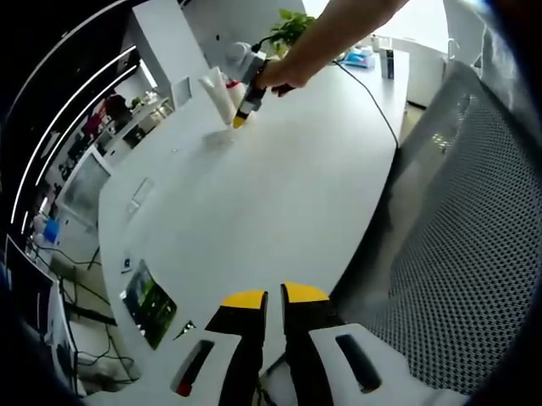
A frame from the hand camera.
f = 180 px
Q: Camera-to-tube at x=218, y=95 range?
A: 35.8cm
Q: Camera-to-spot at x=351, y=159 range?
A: 28.8cm
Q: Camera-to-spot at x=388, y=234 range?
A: 19.8cm
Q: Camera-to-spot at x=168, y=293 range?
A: 23.1cm
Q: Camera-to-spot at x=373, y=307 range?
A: 15.3cm
